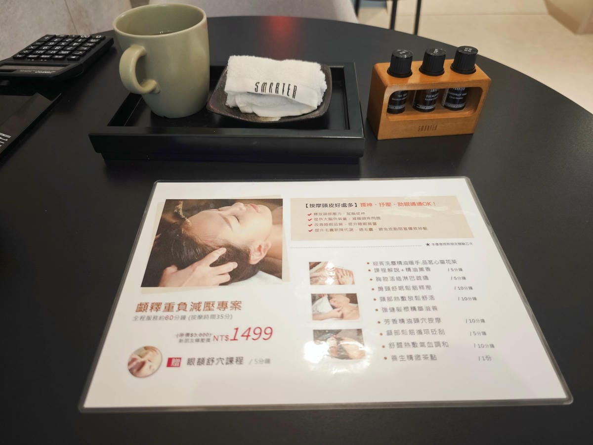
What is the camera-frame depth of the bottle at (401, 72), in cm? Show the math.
Edge pixels: (401, 49), (396, 114)
True span across the line of sight ~ 6.7 cm
Apparent span = sqrt((401 - 396)**2 + (114 - 49)**2) = 65 px
Focal length ~ 390 px
Distance from the camera = focal length * true span / apparent span = 390 * 6.7 / 65 = 40.2 cm
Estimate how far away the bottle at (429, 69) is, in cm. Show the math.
Edge pixels: (436, 48), (422, 112)
True span across the line of sight ~ 6.8 cm
Apparent span = sqrt((436 - 422)**2 + (112 - 48)**2) = 66 px
Distance from the camera = focal length * true span / apparent span = 390 * 6.8 / 66 = 40.2 cm
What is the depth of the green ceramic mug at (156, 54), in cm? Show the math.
Edge pixels: (161, 4), (161, 116)
True span across the line of sight ~ 11.9 cm
Apparent span = 116 - 4 = 112 px
Distance from the camera = focal length * true span / apparent span = 390 * 11.9 / 112 = 41.4 cm
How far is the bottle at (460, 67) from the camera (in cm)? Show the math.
Edge pixels: (469, 46), (450, 110)
True span across the line of sight ~ 7.0 cm
Apparent span = sqrt((469 - 450)**2 + (110 - 46)**2) = 67 px
Distance from the camera = focal length * true span / apparent span = 390 * 7.0 / 67 = 40.7 cm
